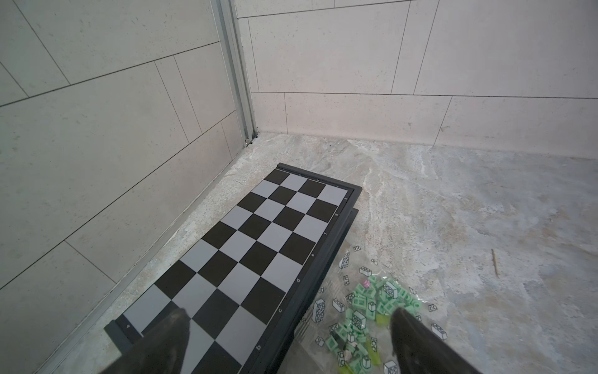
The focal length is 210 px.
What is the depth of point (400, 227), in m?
0.258
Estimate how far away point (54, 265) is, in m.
0.227
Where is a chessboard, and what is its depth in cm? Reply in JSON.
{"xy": [244, 282], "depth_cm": 18.3}
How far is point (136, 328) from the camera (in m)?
0.163
